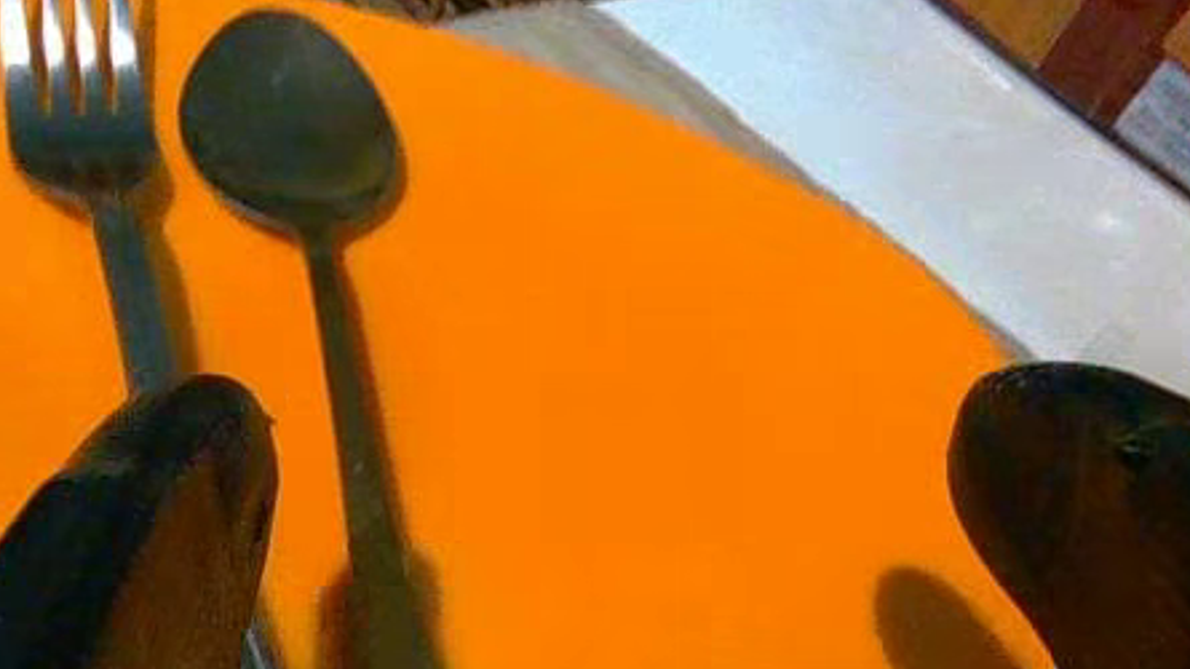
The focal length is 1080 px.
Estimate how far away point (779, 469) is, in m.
0.177
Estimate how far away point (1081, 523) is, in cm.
8.4
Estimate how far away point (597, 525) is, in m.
0.163
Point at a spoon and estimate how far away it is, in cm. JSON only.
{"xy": [287, 127], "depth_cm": 20.5}
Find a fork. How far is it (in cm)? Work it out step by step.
Pixel: (78, 129)
Opposite edges: (16, 161), (157, 148)
Size in the image = √((157 − 16)² + (161 − 148)²) = 142 px
Real size ≈ 2.3 cm
Depth = focal length × real size / size in the image = 1080 × 2.3 / 142 = 17.5 cm
